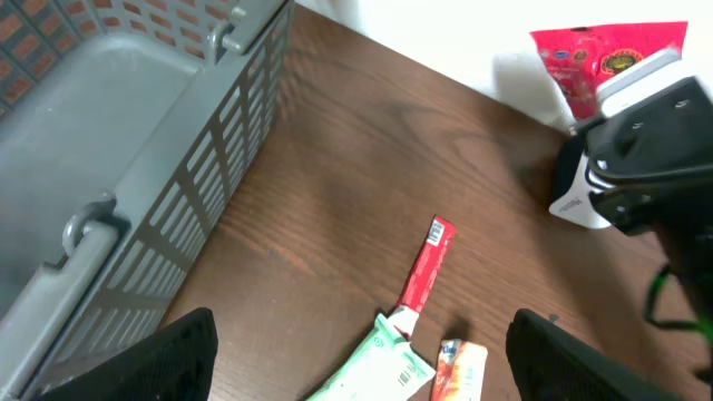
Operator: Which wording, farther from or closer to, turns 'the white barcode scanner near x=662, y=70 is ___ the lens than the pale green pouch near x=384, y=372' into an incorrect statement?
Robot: farther from
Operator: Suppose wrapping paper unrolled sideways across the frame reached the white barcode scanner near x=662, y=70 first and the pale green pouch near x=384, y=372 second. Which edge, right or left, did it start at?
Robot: right
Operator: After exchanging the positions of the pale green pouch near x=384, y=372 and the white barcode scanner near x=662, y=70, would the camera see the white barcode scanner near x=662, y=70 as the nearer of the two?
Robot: no
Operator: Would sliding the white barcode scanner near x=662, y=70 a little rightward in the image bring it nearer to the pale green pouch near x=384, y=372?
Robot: no
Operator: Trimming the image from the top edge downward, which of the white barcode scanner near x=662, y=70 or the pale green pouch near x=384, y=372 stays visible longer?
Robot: the pale green pouch
